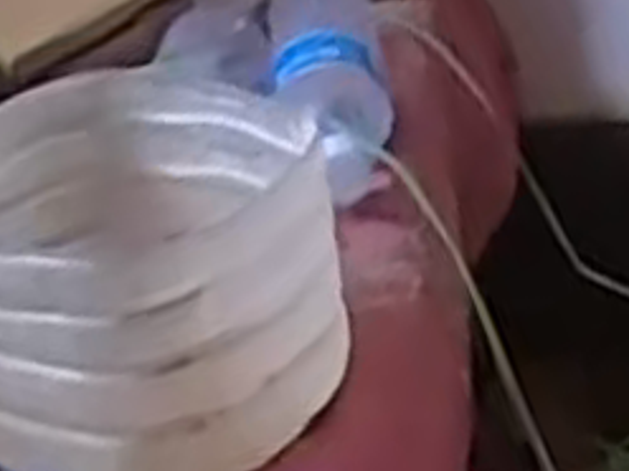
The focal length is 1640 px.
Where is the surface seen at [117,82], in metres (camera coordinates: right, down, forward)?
(-0.087, -0.068, 0.748)

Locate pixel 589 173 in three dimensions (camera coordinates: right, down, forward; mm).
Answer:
(215, -49, 1275)

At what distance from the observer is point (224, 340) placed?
62.9cm

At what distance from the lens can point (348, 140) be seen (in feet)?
2.745

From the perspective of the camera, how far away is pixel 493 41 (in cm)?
121.9

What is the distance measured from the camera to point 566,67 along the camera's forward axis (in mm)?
1289

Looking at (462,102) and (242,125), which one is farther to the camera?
(462,102)

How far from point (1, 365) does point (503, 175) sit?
640 mm

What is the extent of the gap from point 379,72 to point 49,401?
14.34 inches

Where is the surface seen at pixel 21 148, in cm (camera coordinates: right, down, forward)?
(-12.6, -3.8, 73.3)

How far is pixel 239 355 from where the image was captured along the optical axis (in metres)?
0.636

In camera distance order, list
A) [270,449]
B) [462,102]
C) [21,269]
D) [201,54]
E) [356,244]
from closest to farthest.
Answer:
1. [21,269]
2. [270,449]
3. [356,244]
4. [201,54]
5. [462,102]

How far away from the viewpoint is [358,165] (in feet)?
2.751

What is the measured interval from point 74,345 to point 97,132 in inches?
6.46

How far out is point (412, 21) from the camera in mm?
1137

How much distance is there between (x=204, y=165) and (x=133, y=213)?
1.77 inches

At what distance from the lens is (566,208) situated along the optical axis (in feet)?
4.092

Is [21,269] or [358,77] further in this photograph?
[358,77]

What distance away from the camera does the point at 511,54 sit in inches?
49.25

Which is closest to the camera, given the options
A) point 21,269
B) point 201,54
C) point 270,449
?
point 21,269

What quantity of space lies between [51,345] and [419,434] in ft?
0.621

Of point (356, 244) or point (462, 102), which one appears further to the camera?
point (462, 102)

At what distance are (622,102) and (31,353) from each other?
2.592 ft
